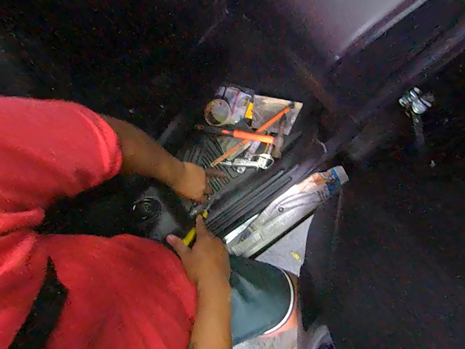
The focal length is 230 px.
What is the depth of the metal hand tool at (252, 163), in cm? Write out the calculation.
Edges: (220, 164), (270, 155)
Physical size across the view ≈ 15.6 cm
Size in pixels = √((270 - 220)² + (164 - 155)²) = 51 px
Distance = focal length × physical size / size in pixels = 230 × 15.6 / 51 = 70.4 cm
